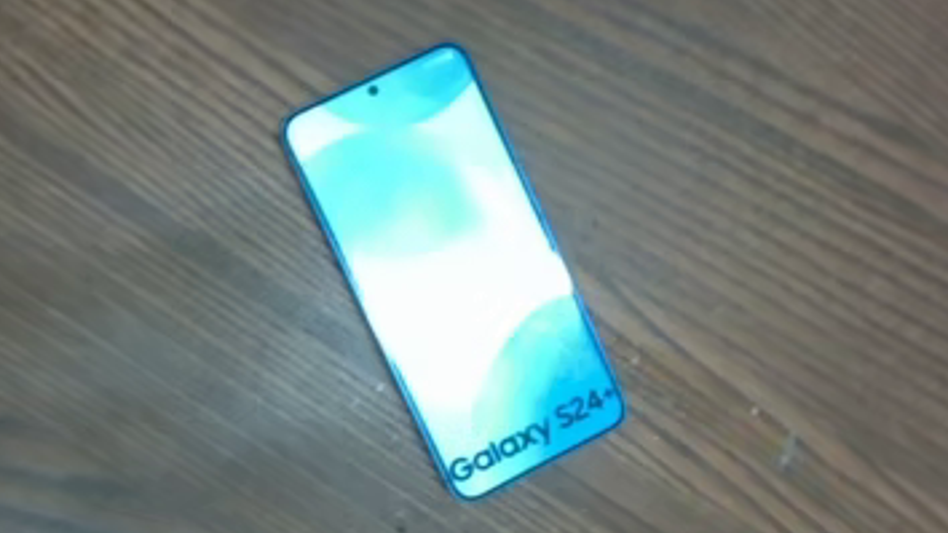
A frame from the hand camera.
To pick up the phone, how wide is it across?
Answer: It measures about 7.5 cm.
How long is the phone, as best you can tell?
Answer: I'd guess 15.4 cm.
